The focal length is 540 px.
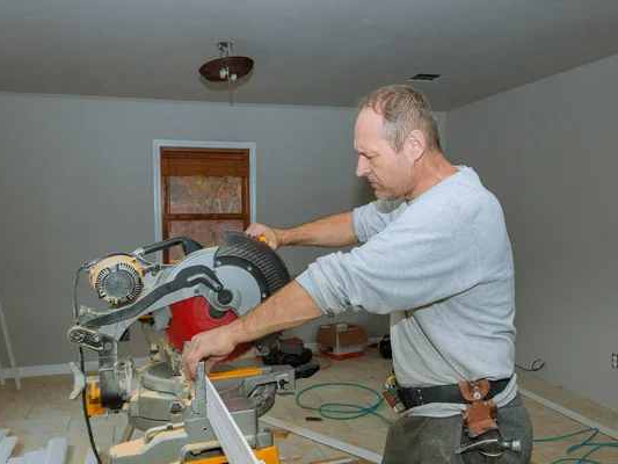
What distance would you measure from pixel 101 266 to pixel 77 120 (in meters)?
3.85

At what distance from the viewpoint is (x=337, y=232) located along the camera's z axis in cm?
196

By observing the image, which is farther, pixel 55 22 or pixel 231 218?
pixel 231 218

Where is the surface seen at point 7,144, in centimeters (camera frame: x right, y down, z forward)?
(-259, -75, 472)

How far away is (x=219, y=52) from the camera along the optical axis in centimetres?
352

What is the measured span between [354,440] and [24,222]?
11.2ft

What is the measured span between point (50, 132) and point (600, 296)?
184 inches

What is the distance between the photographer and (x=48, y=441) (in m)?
3.39

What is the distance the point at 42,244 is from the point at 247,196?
73.9 inches

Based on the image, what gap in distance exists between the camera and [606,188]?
152 inches

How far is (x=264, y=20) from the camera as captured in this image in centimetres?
295

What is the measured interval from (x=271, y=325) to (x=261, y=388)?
1.15ft

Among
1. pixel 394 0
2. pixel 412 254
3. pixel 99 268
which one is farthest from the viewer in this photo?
pixel 394 0

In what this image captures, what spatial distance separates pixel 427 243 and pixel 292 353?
12.6 ft

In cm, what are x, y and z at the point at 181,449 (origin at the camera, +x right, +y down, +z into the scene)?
(-29, 50, 125)

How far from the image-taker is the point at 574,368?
418 centimetres

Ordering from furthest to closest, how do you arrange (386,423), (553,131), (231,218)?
(231,218), (553,131), (386,423)

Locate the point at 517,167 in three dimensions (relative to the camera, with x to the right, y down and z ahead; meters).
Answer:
(1.83, -0.56, 4.74)

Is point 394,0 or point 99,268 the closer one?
point 99,268

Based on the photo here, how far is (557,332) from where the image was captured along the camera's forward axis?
4367 mm

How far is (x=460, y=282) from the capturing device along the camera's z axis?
3.99 ft

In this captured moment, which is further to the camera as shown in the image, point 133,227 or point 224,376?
point 133,227

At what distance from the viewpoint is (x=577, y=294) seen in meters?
4.13
